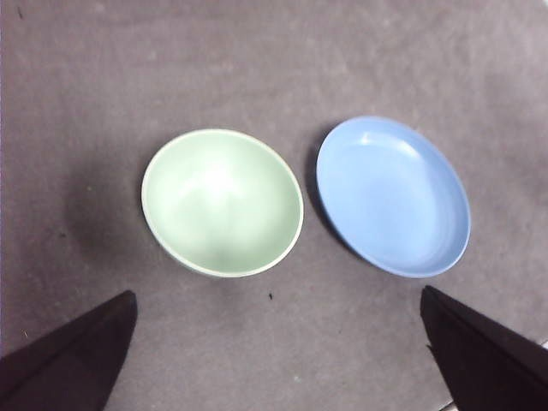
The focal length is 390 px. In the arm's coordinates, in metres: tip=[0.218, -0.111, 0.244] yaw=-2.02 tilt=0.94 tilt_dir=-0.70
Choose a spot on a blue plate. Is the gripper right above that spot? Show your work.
Blue plate: at (395, 200)
Where the gripper would land: (190, 384)
Gap right in the image: about 0.212 m
Gap up in the image: about 0.202 m
Image right, in the arm's axes = (cos(yaw), sin(yaw)) = (cos(-2.02), sin(-2.02)) = (-0.434, -0.901)
Image up, in the arm's axes = (-sin(yaw), cos(yaw)) = (0.901, -0.434)
Move = gap right * image right + gap up * image up = 0.212 * (-0.434, -0.901) + 0.202 * (0.901, -0.434) = (0.090, -0.279) m
Goal = tip + move = (0.218, -0.111) + (0.090, -0.279) = (0.308, -0.390) m
Length of the move = sqrt(0.090^2 + (-0.279)^2) = 0.293 m
Lined up (within 0.02 m)? 0.293 >= 0.02, so no
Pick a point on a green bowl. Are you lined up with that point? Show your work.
Green bowl: at (221, 197)
Where the gripper would land: (190, 384)
Gap right in the image: about 0.008 m
Gap up in the image: about 0.163 m
Image right, in the arm's axes = (cos(yaw), sin(yaw)) = (cos(-2.02), sin(-2.02)) = (-0.434, -0.901)
Image up, in the arm's axes = (-sin(yaw), cos(yaw)) = (0.901, -0.434)
Move = gap right * image right + gap up * image up = 0.008 * (-0.434, -0.901) + 0.163 * (0.901, -0.434) = (0.143, -0.078) m
Goal = tip + move = (0.218, -0.111) + (0.143, -0.078) = (0.361, -0.189) m
Length of the move = sqrt(0.143^2 + (-0.078)^2) = 0.163 m
Lined up (within 0.02 m)? 0.163 >= 0.02, so no
